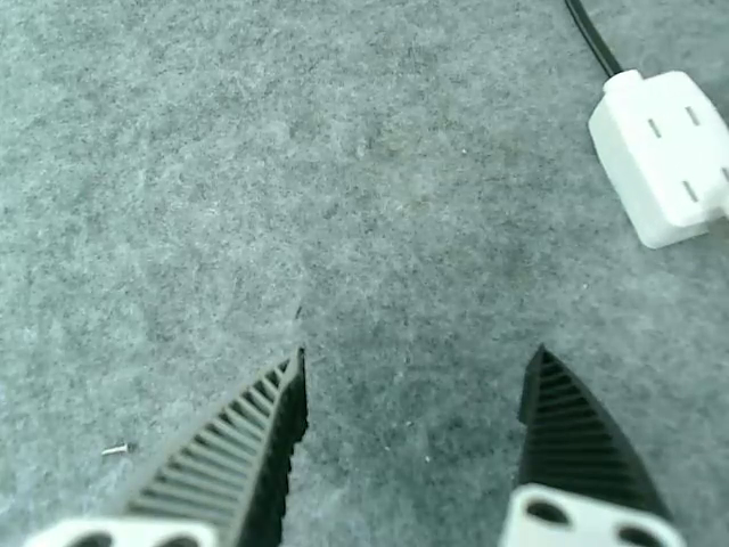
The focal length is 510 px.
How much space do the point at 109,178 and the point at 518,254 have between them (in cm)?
14.6

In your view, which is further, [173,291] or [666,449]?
[173,291]

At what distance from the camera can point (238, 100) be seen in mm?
192

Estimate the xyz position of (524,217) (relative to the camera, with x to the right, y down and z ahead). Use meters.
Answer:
(0.052, -0.019, 0.167)

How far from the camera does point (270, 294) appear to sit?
0.548 feet

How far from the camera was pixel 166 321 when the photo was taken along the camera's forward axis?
167mm

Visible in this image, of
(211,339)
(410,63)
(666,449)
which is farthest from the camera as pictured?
(410,63)

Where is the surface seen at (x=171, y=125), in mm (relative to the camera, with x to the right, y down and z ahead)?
(-71, -55, 192)

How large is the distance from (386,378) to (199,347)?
2.37 inches

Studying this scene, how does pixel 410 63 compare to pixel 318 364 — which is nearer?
pixel 318 364

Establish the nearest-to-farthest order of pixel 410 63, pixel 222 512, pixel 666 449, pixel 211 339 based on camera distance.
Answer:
pixel 222 512 → pixel 666 449 → pixel 211 339 → pixel 410 63

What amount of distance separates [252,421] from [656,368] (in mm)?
116

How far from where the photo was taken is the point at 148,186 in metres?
0.18

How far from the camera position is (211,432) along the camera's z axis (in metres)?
0.10

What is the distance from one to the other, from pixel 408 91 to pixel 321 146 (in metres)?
0.04

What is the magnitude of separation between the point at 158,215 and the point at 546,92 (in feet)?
0.47

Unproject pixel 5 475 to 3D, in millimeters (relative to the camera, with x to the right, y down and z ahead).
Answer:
(-109, 61, 156)

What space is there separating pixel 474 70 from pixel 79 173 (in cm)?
14.9

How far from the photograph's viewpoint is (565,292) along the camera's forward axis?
15.7 cm

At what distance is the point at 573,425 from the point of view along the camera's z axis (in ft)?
0.28

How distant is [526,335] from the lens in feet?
0.51

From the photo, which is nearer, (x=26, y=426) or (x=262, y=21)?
(x=26, y=426)

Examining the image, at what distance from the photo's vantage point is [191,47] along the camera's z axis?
0.665 ft
